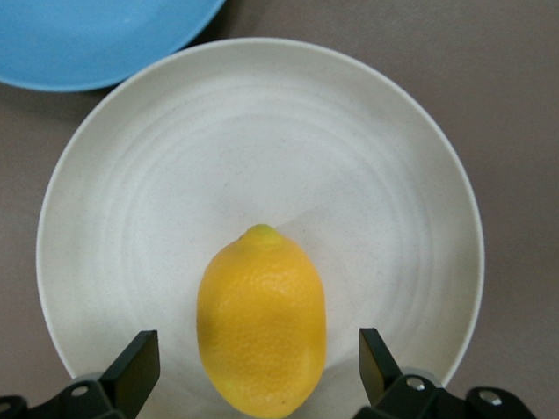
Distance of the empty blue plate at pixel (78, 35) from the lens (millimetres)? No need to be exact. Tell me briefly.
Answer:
Looking through the camera, the empty blue plate at pixel (78, 35) is about 180 mm away.
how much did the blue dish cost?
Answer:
Can't tell its price from a photo.
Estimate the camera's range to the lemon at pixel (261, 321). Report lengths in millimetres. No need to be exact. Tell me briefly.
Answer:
The camera sees the lemon at pixel (261, 321) at a depth of 143 mm.
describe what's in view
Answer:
A yellow lemon sits on a large off-white plate between two black gripper fingers, with part of a blue dish at the top left on a grey-brown surface.
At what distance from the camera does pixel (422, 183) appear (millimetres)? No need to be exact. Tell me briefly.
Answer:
From the lens, pixel (422, 183) is about 170 mm away.
